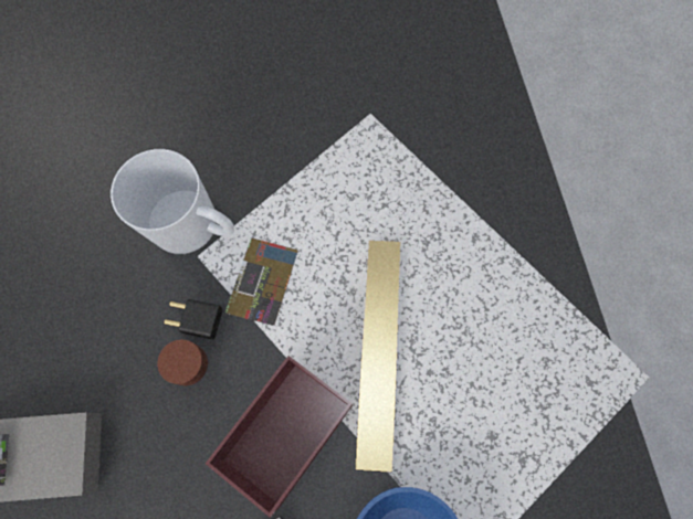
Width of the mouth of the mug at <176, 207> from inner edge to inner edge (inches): 3 inches
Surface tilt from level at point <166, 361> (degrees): 0°
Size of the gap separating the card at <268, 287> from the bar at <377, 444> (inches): 3 inches
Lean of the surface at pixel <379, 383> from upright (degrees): 90°
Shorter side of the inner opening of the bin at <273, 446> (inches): 3 inches
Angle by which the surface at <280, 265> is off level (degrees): 0°
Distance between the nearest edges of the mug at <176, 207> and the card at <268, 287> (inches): 1 inch
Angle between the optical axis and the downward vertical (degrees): 17°
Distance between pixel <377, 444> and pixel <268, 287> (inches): 8 inches
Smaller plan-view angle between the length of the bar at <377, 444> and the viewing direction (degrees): 8°
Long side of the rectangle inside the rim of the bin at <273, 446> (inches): 4 inches
